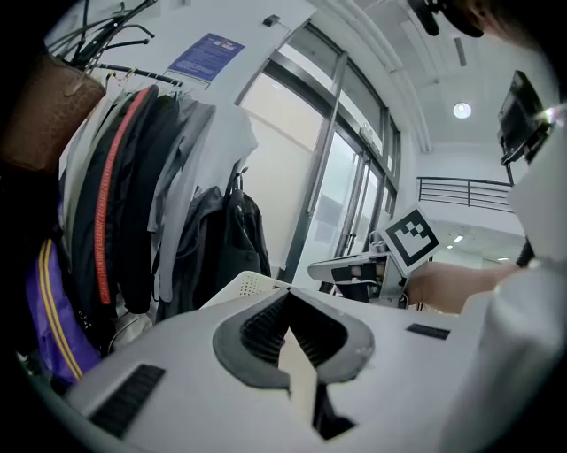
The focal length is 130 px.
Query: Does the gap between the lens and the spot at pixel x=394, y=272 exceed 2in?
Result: Yep.
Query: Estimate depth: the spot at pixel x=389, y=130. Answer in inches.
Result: 90.7in.
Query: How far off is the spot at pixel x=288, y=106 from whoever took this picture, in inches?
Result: 43.3in.
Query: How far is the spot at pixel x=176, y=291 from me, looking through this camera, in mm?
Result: 380mm.
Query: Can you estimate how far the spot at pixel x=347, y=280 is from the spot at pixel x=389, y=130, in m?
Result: 3.920m.
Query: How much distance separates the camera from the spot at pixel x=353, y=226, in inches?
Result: 70.6in.
